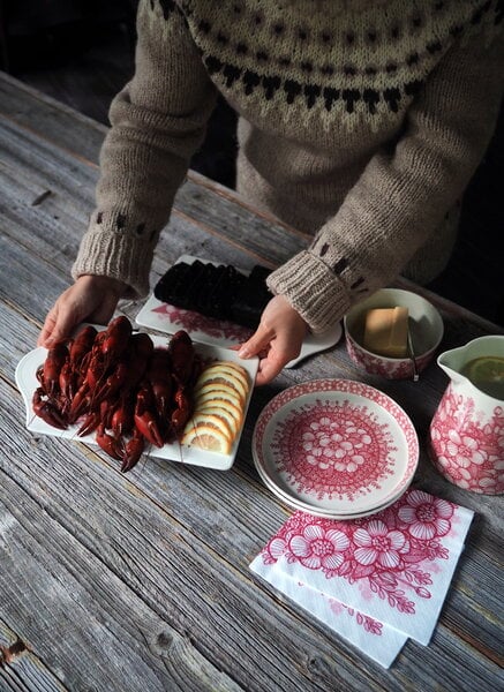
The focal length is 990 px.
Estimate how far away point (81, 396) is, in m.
1.113
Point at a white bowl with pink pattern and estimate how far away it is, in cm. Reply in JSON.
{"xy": [418, 330], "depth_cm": 127.1}
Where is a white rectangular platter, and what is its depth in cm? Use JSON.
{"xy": [150, 450], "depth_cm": 109.6}
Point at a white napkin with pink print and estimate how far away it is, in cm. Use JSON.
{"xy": [370, 569], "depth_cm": 103.5}
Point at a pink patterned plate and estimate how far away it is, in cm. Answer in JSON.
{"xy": [220, 326], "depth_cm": 129.6}
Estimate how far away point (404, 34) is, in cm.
116.4
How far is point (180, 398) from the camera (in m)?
1.126
